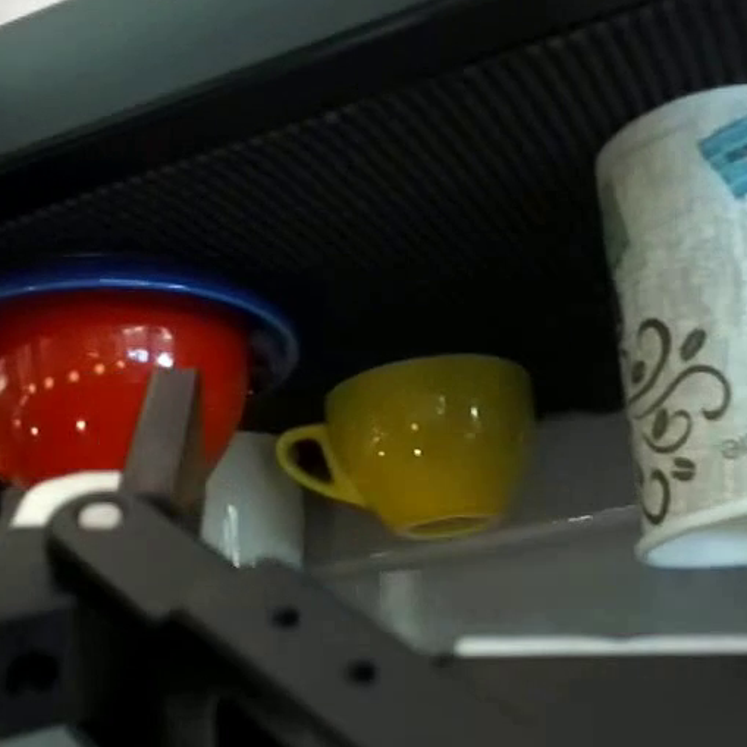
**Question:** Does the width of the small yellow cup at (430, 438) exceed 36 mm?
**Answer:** yes

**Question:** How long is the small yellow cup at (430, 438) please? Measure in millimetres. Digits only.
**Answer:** 112

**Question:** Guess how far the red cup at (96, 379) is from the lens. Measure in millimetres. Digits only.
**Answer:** 323

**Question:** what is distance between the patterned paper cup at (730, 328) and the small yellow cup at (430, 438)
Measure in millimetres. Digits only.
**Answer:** 204

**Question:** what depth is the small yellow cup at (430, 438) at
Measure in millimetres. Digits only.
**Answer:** 444

